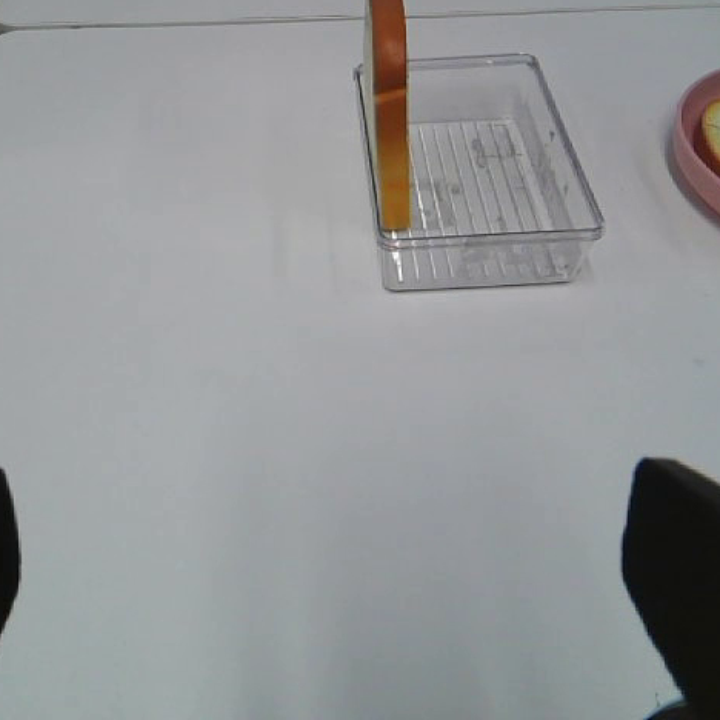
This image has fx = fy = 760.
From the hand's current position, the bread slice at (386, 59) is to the right.
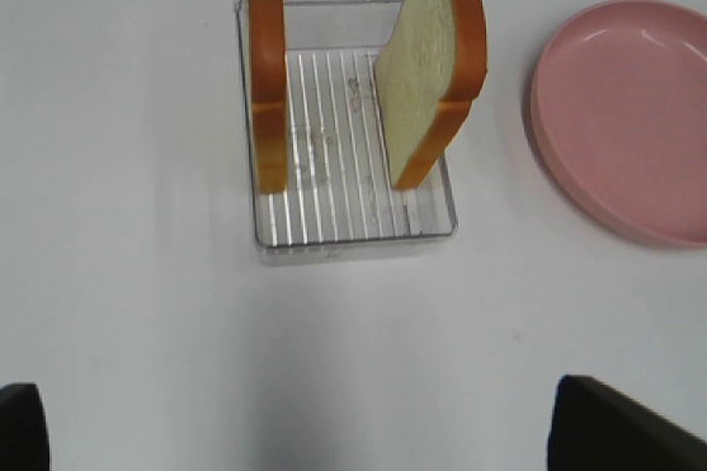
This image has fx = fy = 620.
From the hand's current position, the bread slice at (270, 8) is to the left.
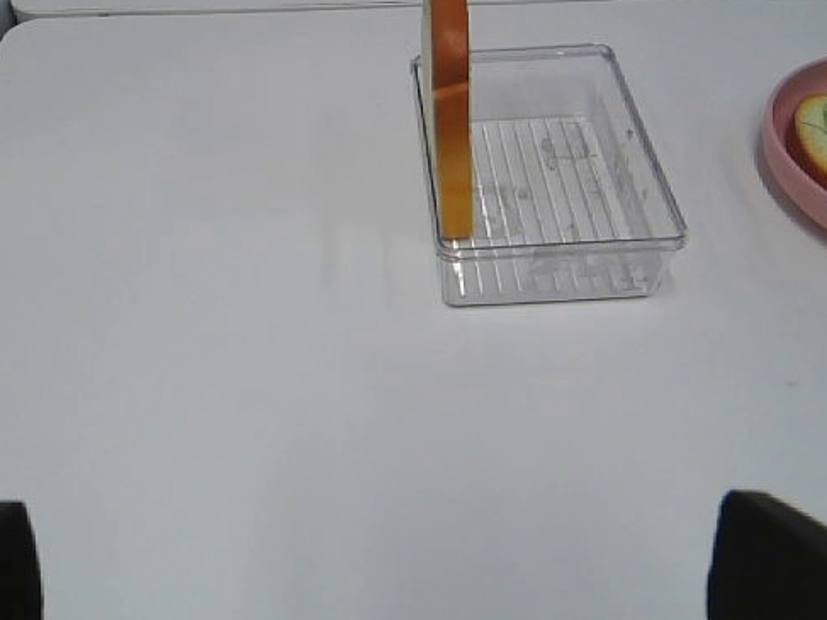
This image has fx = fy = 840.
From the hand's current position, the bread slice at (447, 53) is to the right.
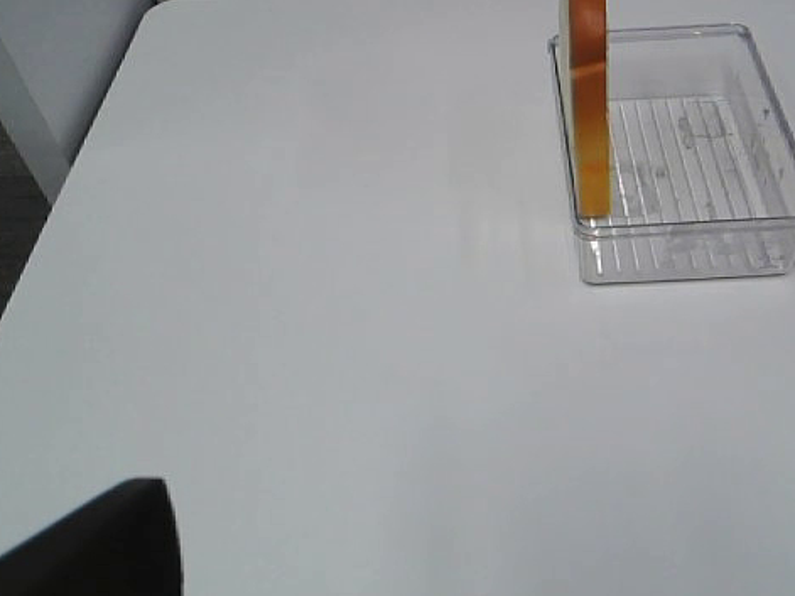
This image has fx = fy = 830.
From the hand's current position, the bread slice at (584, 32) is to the right.
